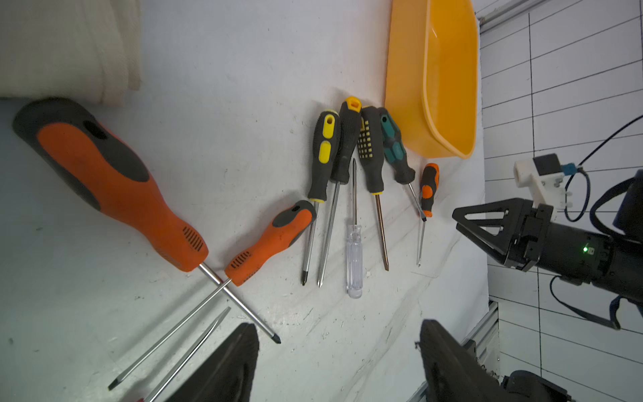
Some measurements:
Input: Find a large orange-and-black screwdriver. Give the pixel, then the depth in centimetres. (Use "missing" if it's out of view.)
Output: <111, 181>, 10.9 cm
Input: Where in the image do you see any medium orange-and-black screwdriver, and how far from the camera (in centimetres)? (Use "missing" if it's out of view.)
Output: <275, 240>, 17.6 cm
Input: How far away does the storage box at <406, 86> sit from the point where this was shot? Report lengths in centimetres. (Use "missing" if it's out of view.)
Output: The storage box at <406, 86> sits about 27.7 cm away.
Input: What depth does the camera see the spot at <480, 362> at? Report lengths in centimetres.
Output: Around 53.2 cm.
